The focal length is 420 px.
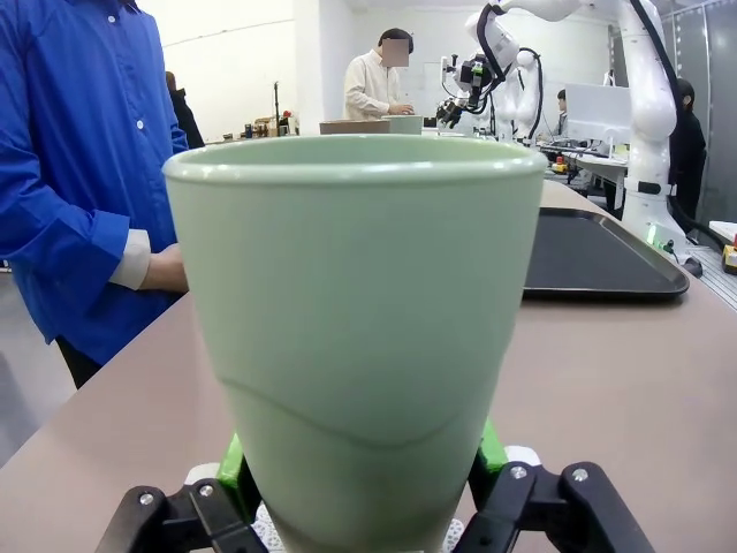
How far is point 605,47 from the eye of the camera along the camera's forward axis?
14.253ft

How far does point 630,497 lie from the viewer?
16.3 cm

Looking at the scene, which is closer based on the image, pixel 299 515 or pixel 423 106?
pixel 299 515

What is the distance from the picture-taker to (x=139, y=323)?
50.4 centimetres

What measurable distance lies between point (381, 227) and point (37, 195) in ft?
1.619

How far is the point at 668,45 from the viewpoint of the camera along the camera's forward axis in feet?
10.207

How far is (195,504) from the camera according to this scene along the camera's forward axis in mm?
82

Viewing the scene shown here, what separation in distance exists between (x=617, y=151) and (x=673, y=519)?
2.559 m

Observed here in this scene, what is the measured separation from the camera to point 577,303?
1.194ft

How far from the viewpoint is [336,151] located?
11.4 cm

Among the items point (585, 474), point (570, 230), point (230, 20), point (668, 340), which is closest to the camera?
point (585, 474)

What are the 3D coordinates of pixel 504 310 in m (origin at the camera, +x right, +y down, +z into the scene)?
(0.024, 0.005, 0.071)

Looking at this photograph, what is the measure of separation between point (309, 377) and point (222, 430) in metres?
0.196

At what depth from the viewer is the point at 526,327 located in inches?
12.98

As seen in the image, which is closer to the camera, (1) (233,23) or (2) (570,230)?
(2) (570,230)

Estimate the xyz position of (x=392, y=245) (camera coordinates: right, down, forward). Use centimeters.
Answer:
(0.3, -0.4, 5.4)

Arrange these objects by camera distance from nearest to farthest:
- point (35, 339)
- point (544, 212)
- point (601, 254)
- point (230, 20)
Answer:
point (601, 254) < point (544, 212) < point (35, 339) < point (230, 20)

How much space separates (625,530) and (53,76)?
0.610 m

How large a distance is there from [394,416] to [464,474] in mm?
39

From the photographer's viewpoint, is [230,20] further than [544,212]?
Yes

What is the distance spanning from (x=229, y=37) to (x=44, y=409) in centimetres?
478.8

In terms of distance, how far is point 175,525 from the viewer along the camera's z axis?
0.257ft

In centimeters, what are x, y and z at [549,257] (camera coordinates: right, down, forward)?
(22.1, -2.7, 47.0)
